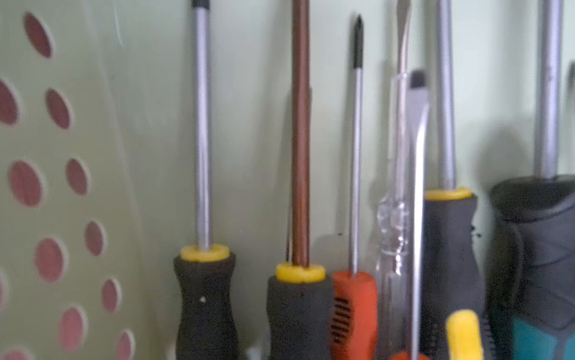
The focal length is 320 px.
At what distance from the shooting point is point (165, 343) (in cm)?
10.6

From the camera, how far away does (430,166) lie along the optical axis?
10.6 cm

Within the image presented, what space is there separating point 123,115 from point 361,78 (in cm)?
7.3

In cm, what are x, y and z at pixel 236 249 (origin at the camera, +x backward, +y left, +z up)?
(-10.8, 1.7, -2.3)

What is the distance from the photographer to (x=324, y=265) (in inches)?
4.27

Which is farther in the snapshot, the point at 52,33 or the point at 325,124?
the point at 325,124

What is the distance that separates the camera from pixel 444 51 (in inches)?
3.92

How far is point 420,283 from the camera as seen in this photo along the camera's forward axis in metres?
0.096

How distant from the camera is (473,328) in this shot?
91mm

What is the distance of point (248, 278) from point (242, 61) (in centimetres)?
6.6

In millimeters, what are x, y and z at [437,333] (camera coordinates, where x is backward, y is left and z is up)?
(-93, -47, -45)

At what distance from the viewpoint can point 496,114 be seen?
10.5 cm

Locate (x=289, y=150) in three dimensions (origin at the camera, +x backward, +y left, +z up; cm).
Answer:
(-10.5, -0.1, 0.8)

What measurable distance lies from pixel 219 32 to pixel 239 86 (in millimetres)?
15

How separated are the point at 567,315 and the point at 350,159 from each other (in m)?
0.079

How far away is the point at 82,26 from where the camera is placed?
0.096 metres

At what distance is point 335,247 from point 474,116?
6.2 centimetres

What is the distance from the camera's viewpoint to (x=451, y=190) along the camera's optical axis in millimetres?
98

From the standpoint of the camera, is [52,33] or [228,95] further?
[228,95]

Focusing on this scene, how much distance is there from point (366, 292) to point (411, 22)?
8.0cm
